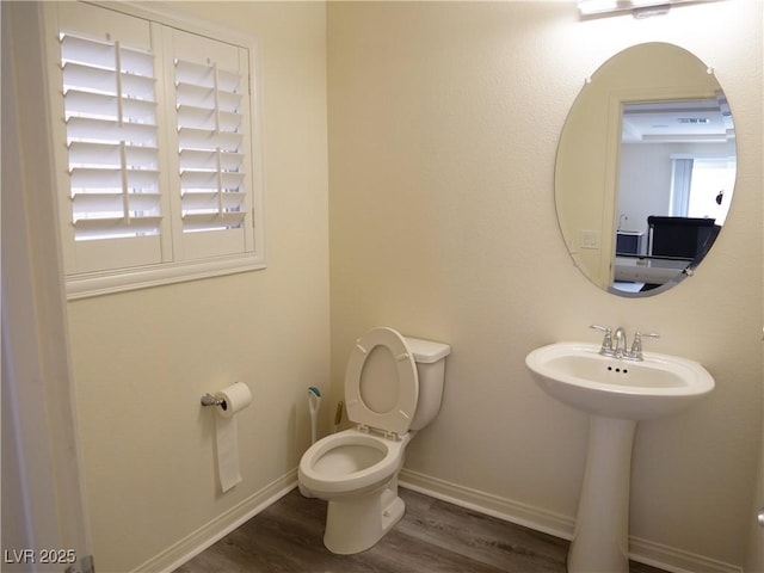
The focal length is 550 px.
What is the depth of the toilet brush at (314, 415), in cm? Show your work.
Edge pixels: (314, 386), (314, 443)
Actual span across the line of sight ≈ 28.7 cm
Apparent span = 443 - 386 = 57 px
Depth = focal length × actual span / apparent span = 550 × 28.7 / 57 = 276.9 cm
